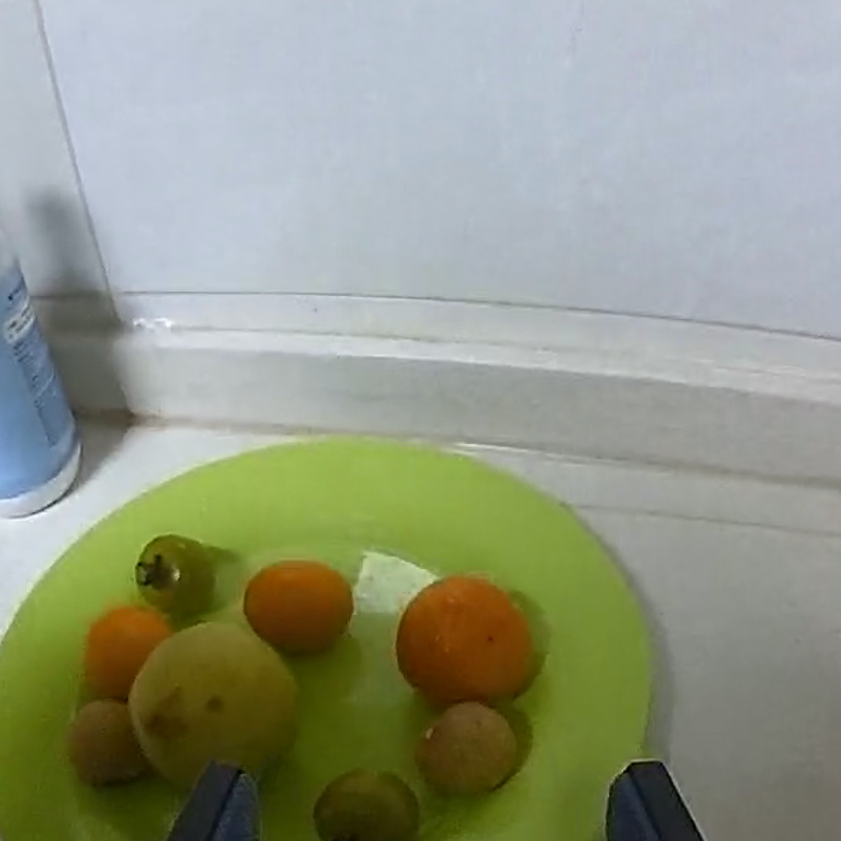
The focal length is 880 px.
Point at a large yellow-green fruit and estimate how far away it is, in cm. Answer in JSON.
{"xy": [215, 703], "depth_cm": 22.9}
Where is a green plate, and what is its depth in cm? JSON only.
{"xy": [604, 592], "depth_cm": 28.8}
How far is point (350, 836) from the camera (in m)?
0.224
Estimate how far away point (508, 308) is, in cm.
34.5
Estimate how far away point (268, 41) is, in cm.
28.3
